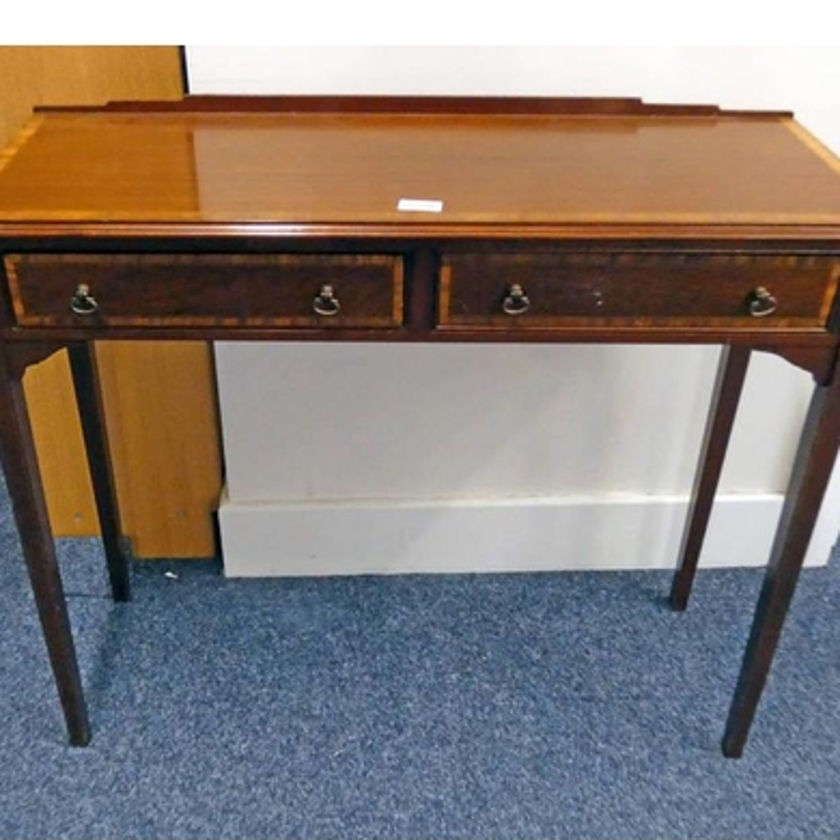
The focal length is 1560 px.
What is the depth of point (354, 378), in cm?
209.1
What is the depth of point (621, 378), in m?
2.112
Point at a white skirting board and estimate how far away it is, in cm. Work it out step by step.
Pixel: (487, 537)
Opposite edges: (225, 541), (823, 546)
Span in the image = √((823 - 225)² + (546 - 541)²) = 598 px
Real span ≈ 85.2 cm
Depth = focal length × real span / span in the image = 1560 × 85.2 / 598 = 222.3 cm
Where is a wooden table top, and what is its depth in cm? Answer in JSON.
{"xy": [425, 169], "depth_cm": 175.0}
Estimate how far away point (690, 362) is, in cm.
209.8
